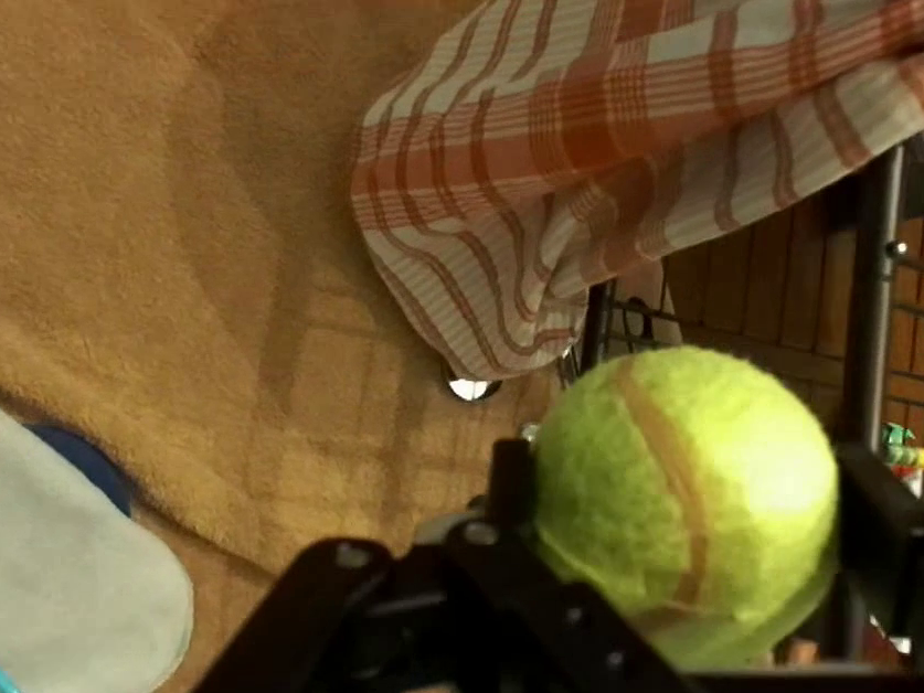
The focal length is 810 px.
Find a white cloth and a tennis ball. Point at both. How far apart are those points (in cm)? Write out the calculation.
White cloth: pixel (56, 580), depth ≈ 41.1 cm
Tennis ball: pixel (683, 456), depth ≈ 14.0 cm
Offset across the image ≈ 27.7 cm
Depth offset = 41.1 − 14.0 = 27.1 cm
Straight-line distance = √(offset across the image² + depth offset²) = √(27.7² + 27.1²) = 38.8 cm
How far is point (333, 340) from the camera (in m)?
0.504
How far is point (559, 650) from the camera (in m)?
0.089
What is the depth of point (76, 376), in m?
0.437
